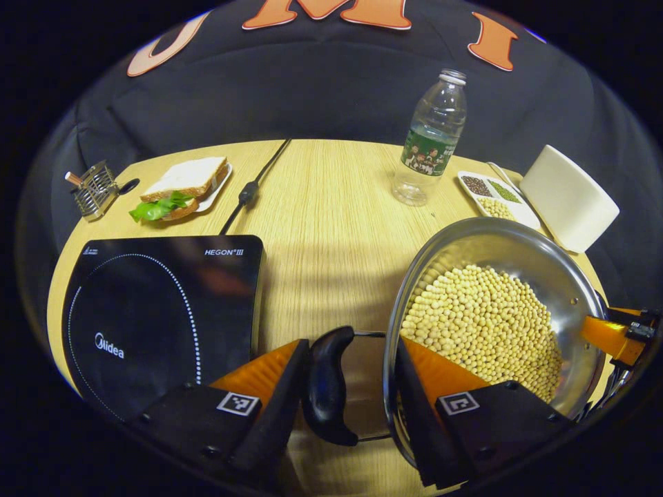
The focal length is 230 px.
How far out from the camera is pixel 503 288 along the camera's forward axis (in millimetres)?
165

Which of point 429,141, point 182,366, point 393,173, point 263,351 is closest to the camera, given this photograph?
point 182,366

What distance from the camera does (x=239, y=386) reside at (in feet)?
0.256

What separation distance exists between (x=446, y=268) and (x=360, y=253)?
3.08 inches

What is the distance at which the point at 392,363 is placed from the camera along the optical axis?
0.102 m

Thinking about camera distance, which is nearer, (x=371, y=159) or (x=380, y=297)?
(x=380, y=297)

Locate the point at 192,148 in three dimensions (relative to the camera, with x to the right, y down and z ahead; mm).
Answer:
(-315, -254, 374)

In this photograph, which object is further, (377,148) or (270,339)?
(377,148)

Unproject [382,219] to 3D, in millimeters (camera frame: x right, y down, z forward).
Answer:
(55, -36, 232)

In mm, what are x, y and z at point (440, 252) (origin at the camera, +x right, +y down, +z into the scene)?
(83, 4, 154)

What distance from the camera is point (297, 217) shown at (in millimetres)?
225

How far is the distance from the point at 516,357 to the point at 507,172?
1.682 ft

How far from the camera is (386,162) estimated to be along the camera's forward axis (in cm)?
32.6

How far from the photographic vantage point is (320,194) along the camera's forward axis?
0.834 ft

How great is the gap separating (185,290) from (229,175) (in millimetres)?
222

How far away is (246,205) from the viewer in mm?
234

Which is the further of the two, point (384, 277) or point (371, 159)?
point (371, 159)

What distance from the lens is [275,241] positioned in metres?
0.202

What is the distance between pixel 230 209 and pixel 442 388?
25.8cm

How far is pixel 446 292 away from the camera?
164 mm

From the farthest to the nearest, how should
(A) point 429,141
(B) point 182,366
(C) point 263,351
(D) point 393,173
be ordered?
1. (D) point 393,173
2. (A) point 429,141
3. (C) point 263,351
4. (B) point 182,366

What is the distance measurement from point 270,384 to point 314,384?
0.079 feet

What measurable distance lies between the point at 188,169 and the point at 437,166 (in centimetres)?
31.0
